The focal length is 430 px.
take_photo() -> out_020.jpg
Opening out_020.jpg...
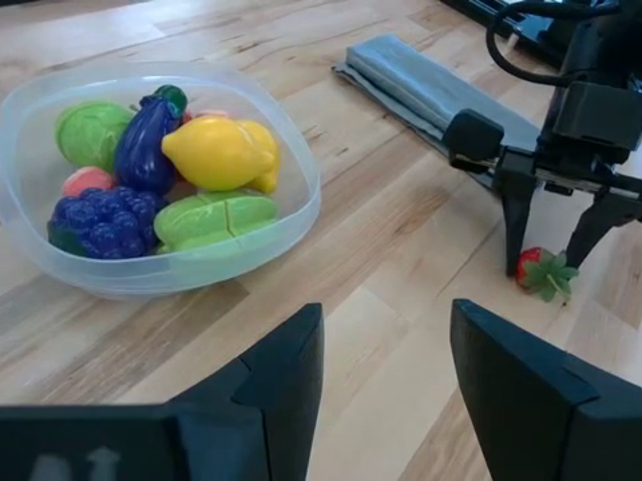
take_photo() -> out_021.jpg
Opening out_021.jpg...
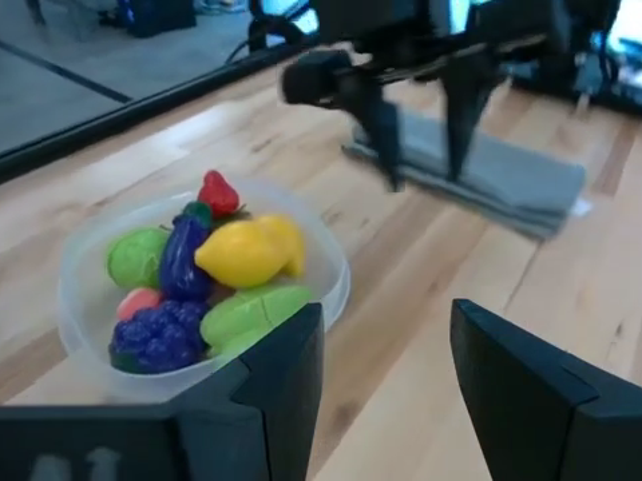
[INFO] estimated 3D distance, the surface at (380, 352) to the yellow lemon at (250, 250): 4 in
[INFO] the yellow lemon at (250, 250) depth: 11 in
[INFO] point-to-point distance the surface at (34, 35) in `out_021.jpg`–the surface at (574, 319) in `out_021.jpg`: 163 in
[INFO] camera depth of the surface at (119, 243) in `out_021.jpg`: 12 in
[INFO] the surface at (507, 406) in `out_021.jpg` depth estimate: 3 in
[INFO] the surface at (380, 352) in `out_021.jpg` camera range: 11 in
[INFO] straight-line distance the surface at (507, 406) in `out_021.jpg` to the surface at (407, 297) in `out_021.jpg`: 10 in
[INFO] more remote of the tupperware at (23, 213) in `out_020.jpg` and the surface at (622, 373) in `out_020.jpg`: the surface at (622, 373) in `out_020.jpg`
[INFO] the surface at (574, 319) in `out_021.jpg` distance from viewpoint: 12 in
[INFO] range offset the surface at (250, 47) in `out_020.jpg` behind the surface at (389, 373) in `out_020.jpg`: 8 in
